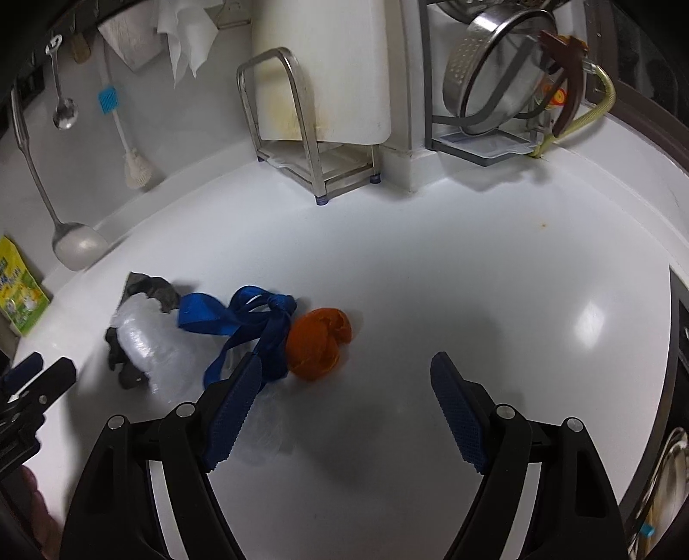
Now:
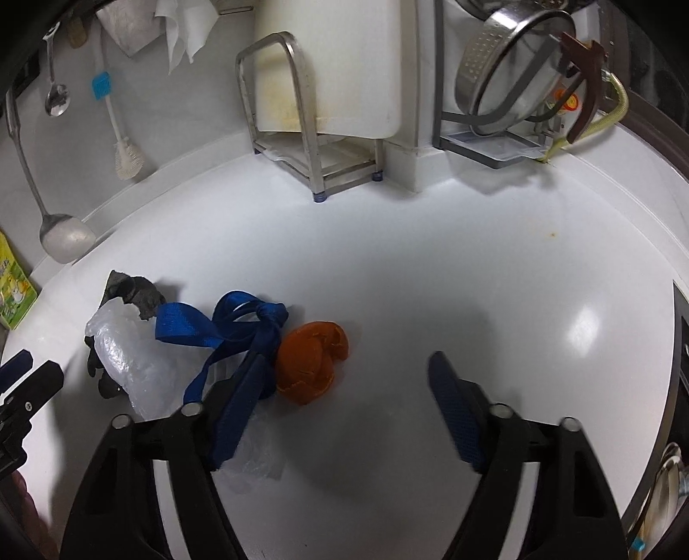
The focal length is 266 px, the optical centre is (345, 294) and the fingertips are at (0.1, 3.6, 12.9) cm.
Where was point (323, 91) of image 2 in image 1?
[320, 102]
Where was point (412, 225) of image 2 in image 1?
[409, 223]
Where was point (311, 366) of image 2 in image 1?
[318, 346]
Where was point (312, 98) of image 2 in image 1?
[311, 109]
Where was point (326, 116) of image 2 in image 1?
[324, 125]
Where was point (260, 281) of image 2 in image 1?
[270, 276]
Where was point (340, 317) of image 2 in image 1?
[344, 305]
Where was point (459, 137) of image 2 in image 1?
[450, 138]
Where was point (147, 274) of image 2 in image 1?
[164, 275]
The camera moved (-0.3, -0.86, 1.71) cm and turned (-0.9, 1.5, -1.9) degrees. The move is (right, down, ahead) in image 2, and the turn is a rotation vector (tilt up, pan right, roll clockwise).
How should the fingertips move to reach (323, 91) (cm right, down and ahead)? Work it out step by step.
In image 1: (320, 102)
Lens distortion: too large to triangulate
Depth ≈ 15.5 cm
Right of the camera ≈ -1.7 cm
Down from the camera ≈ -15.2 cm
Offset = (right, down, depth) − fingertips = (-1.7, -15.2, 15.5) − (0.1, 3.6, 12.9) = (-1.8, -18.8, 2.6) cm
If I closed now, would that point be between the fingertips? no
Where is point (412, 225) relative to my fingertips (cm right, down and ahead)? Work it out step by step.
In image 1: (409, 223)
Lens distortion: small
With the camera's turn undone = (409, 223) rotated by (0.9, -1.5, 1.9) degrees = (404, 221)
Parallax in x = 404 − 412 = -8 px, too small to triangulate
Depth ≈ 21.0 cm
Right of the camera ≈ 5.6 cm
Down from the camera ≈ -5.7 cm
Offset = (right, down, depth) − fingertips = (5.6, -5.7, 21.0) − (0.1, 3.6, 12.9) = (5.5, -9.3, 8.1) cm
If I closed now, would that point be between the fingertips? no
